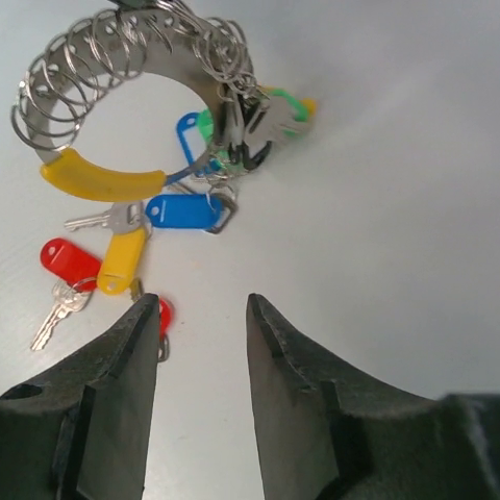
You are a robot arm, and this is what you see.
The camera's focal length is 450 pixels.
Q: If a robot asked for the leftmost of the blue tag near (174, 210) and the red key near (66, 259) picked the blue tag near (174, 210), did it make a mistake?
A: yes
Q: Which way, left or right, should a helper shove the red key near (66, 259), as seen by the camera, so the gap between it and the gripper shrinks?
A: right
Q: A stop to keep the yellow key near (121, 259) from being dragged toward the gripper should go on which side of the yellow key near (121, 259), left or right, in the camera's view?
A: right
Q: If I push the blue tag near (174, 210) from its left side, will it move toward the centre or away from the centre of the photo?
A: toward the centre
